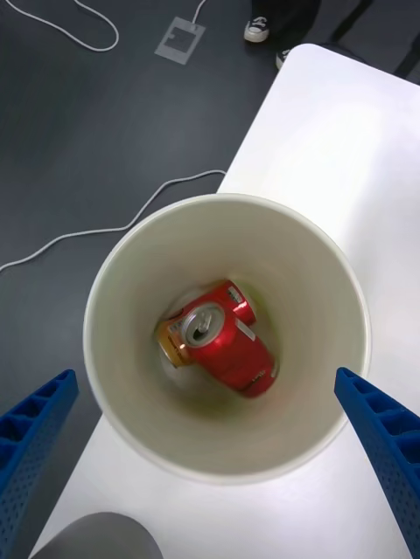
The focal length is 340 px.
Q1. What's the depth of pixel (x=104, y=71) in this frame? Roughly is fine. Use a full sentence.
A1. The distance between the camera and pixel (x=104, y=71) comes out to 1.5 metres.

Q2. Which is closer: the can at (x=226, y=338), the green bin at (x=226, y=207)? Use a full sentence.
A2. In the comparison between the can at (x=226, y=338) and the green bin at (x=226, y=207), the closer to the camera is the green bin.

Q3. Check: pixel (x=201, y=182) nearer than 0.7 metres to camera? (Y/N)
A3. N

Q4. Pixel (x=396, y=106) closer than pixel (x=277, y=520)? (Y/N)
A4. N

